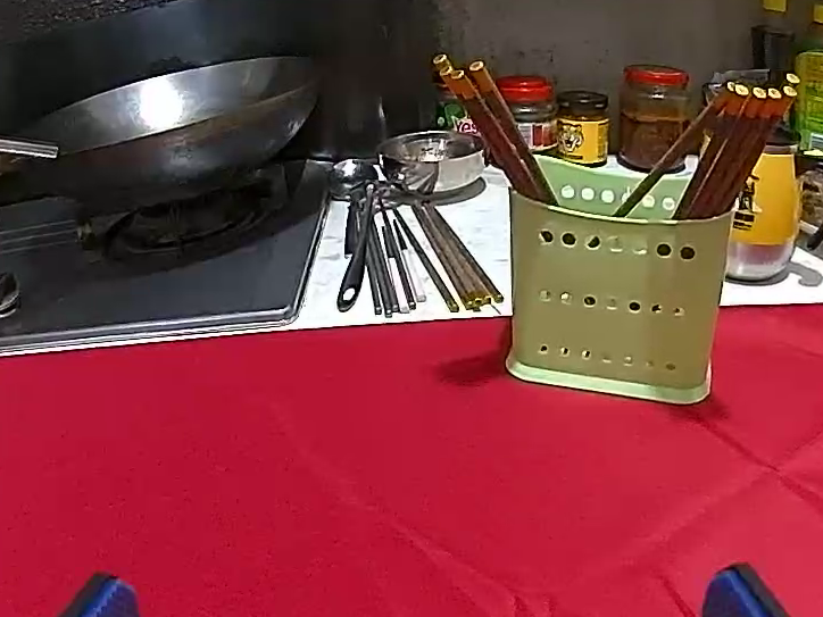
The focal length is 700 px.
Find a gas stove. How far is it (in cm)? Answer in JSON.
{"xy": [32, 275], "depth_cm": 67.4}
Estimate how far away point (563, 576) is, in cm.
33.6
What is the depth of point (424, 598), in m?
0.332
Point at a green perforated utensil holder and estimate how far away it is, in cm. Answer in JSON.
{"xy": [613, 296], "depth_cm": 41.7}
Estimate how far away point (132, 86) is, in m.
0.775
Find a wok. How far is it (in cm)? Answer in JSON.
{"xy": [165, 136], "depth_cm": 53.6}
